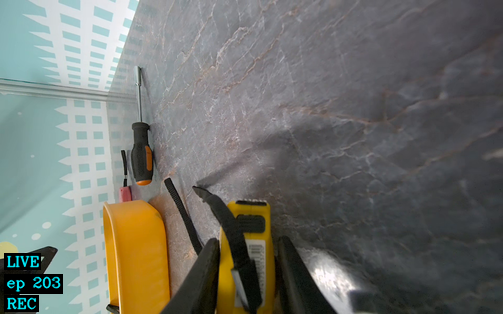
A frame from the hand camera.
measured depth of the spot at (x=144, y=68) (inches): 12
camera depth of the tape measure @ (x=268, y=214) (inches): 4
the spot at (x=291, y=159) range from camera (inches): 4
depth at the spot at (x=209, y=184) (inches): 7
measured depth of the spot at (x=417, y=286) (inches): 3
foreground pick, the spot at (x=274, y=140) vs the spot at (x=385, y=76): spot at (x=385, y=76)
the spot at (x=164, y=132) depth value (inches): 10
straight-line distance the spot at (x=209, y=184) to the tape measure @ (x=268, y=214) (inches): 4
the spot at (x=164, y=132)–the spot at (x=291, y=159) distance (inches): 9
